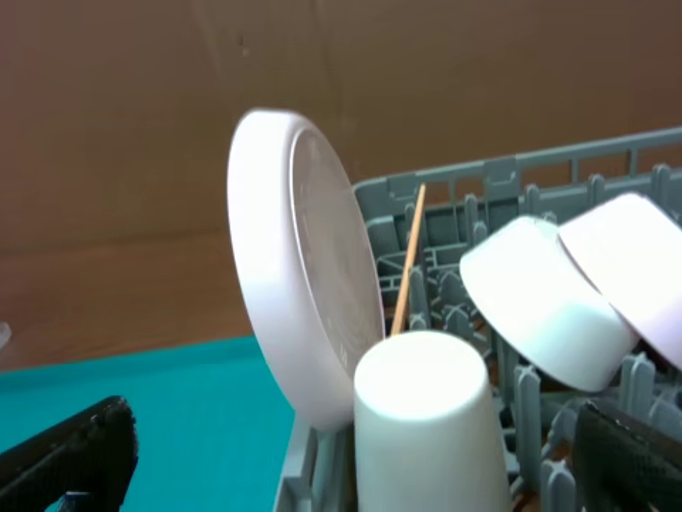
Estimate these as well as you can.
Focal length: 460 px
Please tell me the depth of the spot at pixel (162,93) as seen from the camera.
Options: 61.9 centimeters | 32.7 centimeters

61.9 centimeters

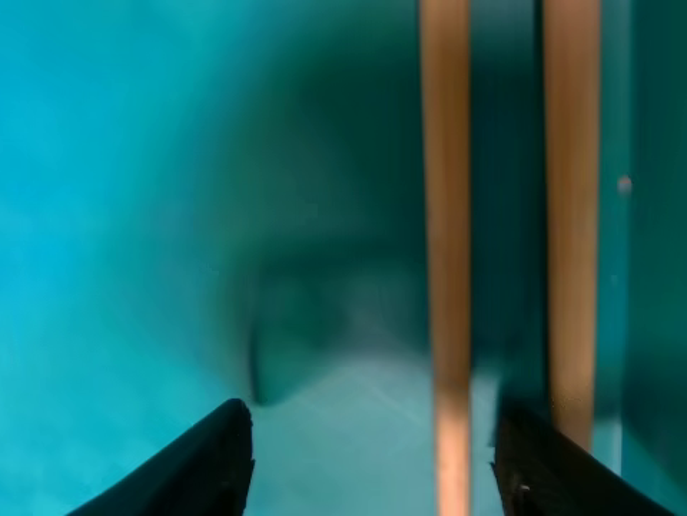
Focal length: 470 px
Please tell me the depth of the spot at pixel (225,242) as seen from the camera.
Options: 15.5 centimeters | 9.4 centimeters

9.4 centimeters

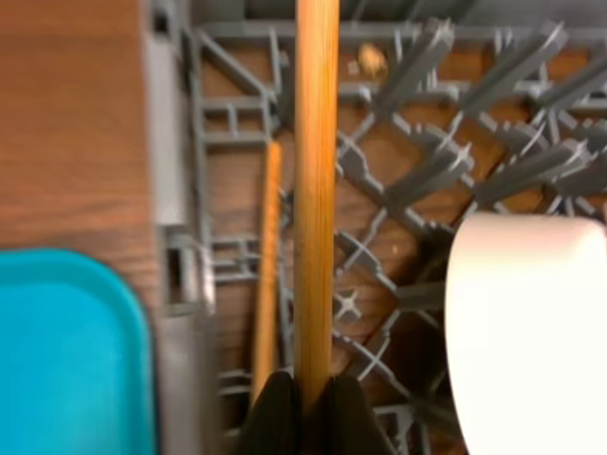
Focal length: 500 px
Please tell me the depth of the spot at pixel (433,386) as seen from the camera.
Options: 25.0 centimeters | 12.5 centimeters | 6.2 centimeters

25.0 centimeters

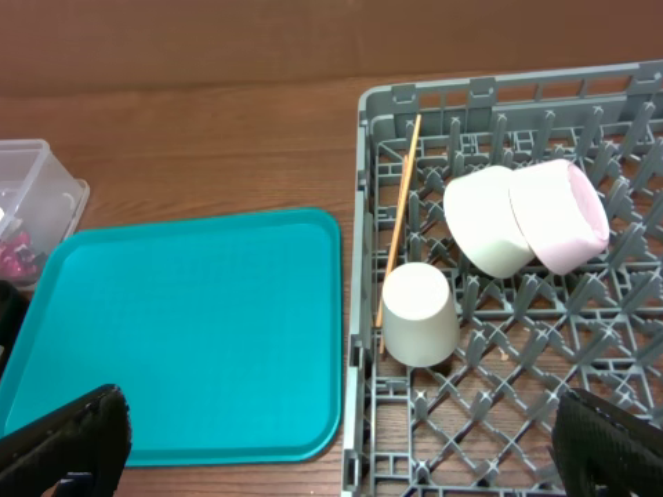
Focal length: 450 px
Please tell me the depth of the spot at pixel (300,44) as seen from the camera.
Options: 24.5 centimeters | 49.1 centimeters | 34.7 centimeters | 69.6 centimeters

69.6 centimeters

